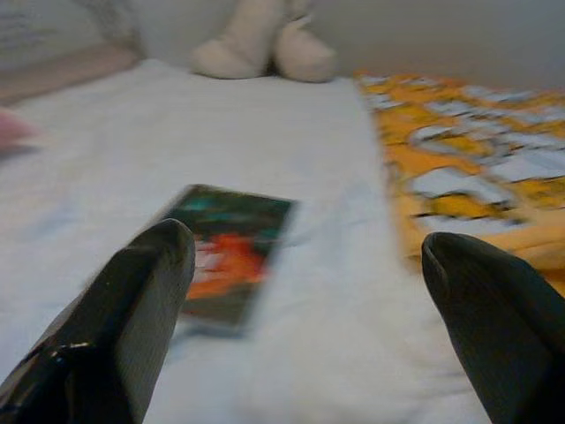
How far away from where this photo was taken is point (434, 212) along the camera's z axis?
1.476ft

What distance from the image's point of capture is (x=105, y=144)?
622 mm

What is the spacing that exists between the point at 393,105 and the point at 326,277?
69.3 cm

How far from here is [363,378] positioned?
275 mm

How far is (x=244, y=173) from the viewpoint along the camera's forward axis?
54.7cm

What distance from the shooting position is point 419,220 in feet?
1.415

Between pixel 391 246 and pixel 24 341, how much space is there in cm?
35.0

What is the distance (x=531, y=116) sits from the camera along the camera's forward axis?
2.965 ft

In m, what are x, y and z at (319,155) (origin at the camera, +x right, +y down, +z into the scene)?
(0.067, -0.093, 0.626)

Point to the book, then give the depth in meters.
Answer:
(228, 252), 0.365 meters

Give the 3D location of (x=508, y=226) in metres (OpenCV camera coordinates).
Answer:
(0.272, 0.020, 0.427)

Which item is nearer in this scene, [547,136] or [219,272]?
[219,272]

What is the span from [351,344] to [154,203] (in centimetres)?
29.4

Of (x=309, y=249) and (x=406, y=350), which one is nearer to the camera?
(x=406, y=350)

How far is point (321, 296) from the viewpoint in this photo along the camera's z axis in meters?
0.335

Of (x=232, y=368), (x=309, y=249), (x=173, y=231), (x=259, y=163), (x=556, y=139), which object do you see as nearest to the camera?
(x=173, y=231)

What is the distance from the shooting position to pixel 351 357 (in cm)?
28.7

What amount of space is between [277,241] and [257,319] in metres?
0.101
